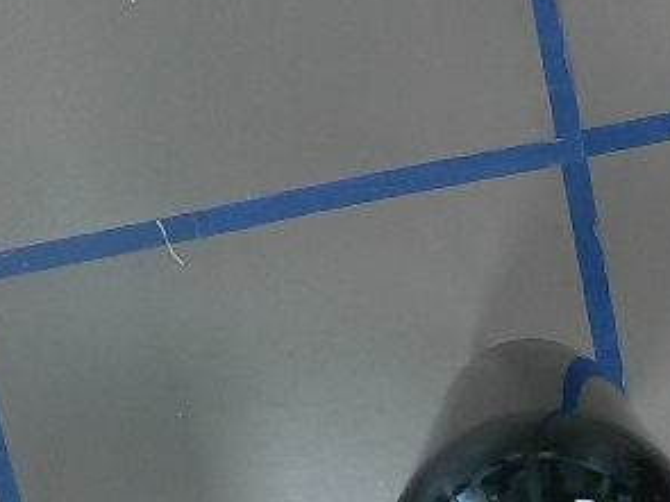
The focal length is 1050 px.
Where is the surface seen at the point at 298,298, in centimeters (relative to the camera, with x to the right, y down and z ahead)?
(-1.4, 1.8, 40.4)

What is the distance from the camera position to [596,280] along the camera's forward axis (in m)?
0.384

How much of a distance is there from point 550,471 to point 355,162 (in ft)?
0.693

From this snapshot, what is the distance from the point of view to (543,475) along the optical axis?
0.202 m

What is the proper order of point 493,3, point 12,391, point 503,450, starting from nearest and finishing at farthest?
point 503,450, point 493,3, point 12,391

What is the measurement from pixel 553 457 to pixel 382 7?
0.227 metres

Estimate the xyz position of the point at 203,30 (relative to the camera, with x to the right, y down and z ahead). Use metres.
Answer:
(-0.046, -0.079, 0.403)

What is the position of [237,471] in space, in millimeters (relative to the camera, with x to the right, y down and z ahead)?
(-38, 86, 414)

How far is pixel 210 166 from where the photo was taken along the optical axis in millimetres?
406

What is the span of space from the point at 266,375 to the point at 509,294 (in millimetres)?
98

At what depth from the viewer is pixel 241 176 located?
0.404 metres

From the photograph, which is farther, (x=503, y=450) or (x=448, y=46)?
(x=448, y=46)

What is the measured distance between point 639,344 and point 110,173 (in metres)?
0.208

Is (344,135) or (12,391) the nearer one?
(344,135)

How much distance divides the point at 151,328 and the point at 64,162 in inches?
2.70

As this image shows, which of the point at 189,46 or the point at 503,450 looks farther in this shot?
the point at 189,46

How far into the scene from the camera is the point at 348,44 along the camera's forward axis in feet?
1.292

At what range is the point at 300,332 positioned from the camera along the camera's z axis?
0.405 meters

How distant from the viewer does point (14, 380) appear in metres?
0.426

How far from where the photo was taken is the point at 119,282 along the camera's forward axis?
416mm

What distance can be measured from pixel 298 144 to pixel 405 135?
40 millimetres

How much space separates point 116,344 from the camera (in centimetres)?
41.8

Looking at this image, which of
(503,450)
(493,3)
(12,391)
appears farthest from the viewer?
(12,391)
